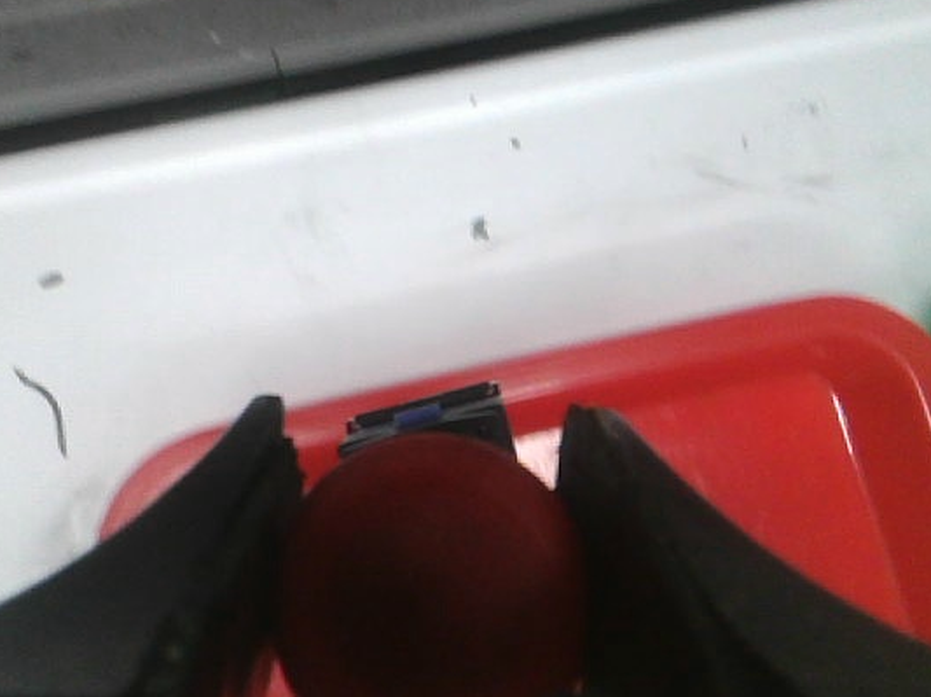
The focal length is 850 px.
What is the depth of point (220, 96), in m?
0.31
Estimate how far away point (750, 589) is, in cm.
7.5
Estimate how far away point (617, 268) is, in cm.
30.0
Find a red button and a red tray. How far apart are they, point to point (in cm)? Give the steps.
Red button: pixel (434, 580), depth ≈ 9.7 cm
Red tray: pixel (786, 397), depth ≈ 29.0 cm
Difference across the image ≈ 11.8 cm
Depth difference = 29.0 − 9.7 = 19.3 cm
Straight-line distance = √(difference across the image² + depth difference²) = √(11.8² + 19.3²) = 22.6 cm
